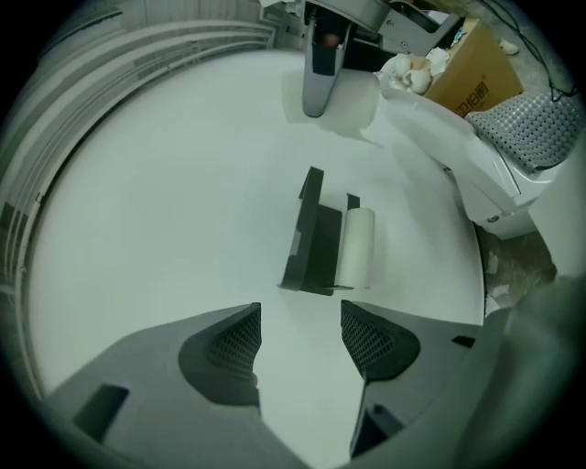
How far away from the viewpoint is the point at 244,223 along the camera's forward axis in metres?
0.22

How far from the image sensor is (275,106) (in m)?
0.35

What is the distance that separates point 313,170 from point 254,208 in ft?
0.40

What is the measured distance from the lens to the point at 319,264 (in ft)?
0.72

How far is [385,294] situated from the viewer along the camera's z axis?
0.23 meters

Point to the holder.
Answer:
(312, 234)

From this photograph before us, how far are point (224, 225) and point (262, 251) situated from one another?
2.99 inches

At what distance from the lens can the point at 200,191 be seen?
0.22 m

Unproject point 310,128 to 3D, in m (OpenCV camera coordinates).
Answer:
(0.042, -0.297, 0.333)

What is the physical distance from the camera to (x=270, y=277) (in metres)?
0.20

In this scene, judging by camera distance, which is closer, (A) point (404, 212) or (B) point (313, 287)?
(B) point (313, 287)

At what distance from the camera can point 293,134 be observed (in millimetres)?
312

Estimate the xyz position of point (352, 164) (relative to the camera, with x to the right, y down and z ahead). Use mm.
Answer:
(142, -174, 308)

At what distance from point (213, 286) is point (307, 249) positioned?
0.15 meters

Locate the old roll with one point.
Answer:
(355, 247)

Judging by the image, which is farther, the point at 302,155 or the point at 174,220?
the point at 302,155

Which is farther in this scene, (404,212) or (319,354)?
(404,212)

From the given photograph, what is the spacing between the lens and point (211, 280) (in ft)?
0.60

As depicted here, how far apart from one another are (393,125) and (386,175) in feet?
0.97
